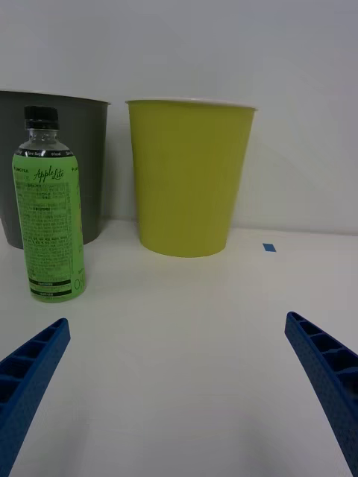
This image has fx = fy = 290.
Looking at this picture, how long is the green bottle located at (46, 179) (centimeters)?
20.4 centimeters
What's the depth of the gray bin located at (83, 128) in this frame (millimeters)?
420 millimeters
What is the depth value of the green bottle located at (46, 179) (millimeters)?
281 millimeters
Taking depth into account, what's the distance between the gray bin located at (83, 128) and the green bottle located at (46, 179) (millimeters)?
173 millimeters
